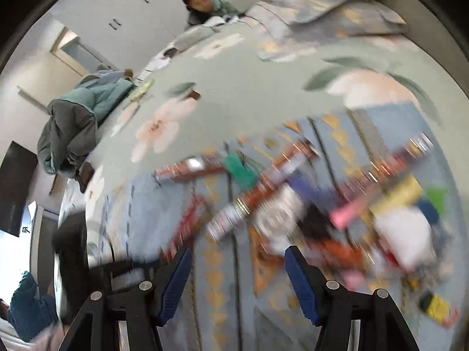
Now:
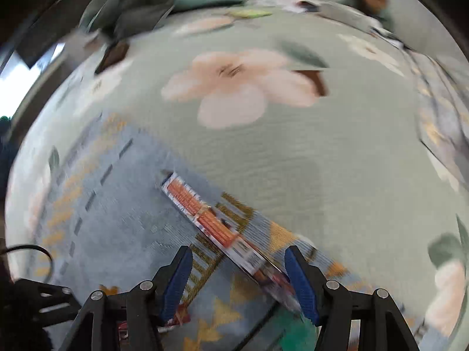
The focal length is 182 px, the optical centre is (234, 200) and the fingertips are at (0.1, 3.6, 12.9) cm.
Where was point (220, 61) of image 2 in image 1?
[148, 126]
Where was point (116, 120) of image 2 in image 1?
[119, 188]
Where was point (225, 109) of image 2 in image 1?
[164, 140]
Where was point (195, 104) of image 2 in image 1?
[151, 149]
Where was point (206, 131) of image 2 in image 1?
[162, 153]
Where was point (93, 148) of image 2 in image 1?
[115, 210]
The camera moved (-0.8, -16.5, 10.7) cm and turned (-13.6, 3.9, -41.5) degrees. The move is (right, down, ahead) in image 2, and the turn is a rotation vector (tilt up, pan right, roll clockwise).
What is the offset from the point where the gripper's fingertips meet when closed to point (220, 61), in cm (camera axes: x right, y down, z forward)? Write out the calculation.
In image 1: (148, 126)
Lens distortion: noticeable, but triangulation still works here
With the camera's turn undone = (148, 126) rotated by (13.6, -3.9, 41.5) degrees = (220, 15)
Parallax in y = 15 - 61 = -46 px
Pixels from centre = 15 - 200 = -185 px
Depth = (focal length * move down - pixels from centre * move ahead) / parallax = (182 * (-16.5) - (-185) * 10.7) / (-46) = (-3003 - (-1979.5)) / (-46) = -1023.5 / (-46) = 22.2 cm
Right of the camera ~ -2.3 cm
Down from the camera ~ -21.8 cm
From the fingertips = (right, down, depth) - fingertips = (-2.3, -21.8, 22.2) - (0.1, 3.6, 12.9) = (-2.4, -25.4, 9.3) cm
Between the fingers? no
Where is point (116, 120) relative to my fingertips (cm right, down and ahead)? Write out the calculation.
In image 1: (119, 188)
Lens distortion: too large to triangulate
Estimated depth ~ 19.9 cm
Right of the camera ~ -16.9 cm
Down from the camera ~ -11.4 cm
From the fingertips = (right, down, depth) - fingertips = (-16.9, -11.4, 19.9) - (0.1, 3.6, 12.9) = (-17.0, -15.0, 7.0) cm
Between the fingers? no
